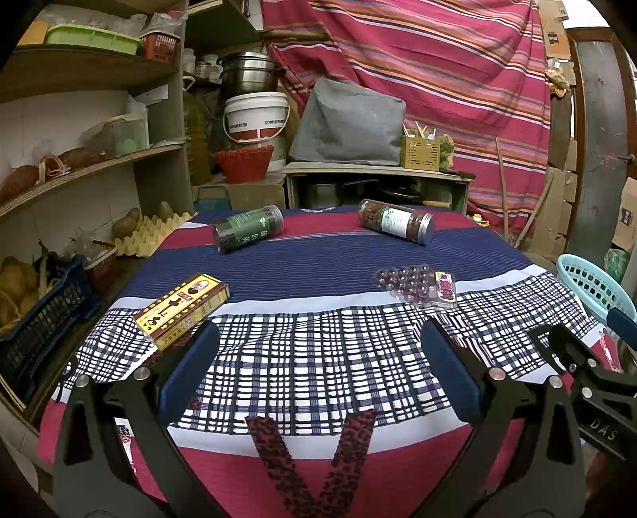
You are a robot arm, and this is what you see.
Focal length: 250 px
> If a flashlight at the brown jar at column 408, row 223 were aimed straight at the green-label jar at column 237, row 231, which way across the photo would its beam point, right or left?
Left.
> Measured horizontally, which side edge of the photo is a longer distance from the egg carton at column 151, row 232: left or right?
Right.
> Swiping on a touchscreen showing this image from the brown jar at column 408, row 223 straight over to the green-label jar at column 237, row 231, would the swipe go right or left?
Left.
